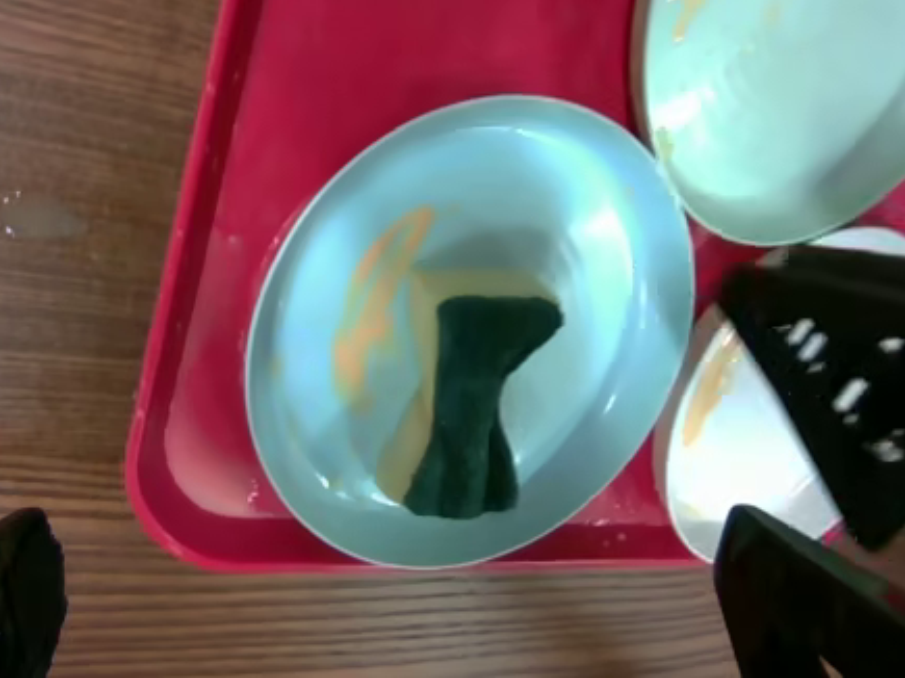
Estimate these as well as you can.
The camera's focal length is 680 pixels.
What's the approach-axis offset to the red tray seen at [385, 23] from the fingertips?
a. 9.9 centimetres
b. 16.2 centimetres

b.

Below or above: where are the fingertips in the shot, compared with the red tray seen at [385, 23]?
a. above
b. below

b.

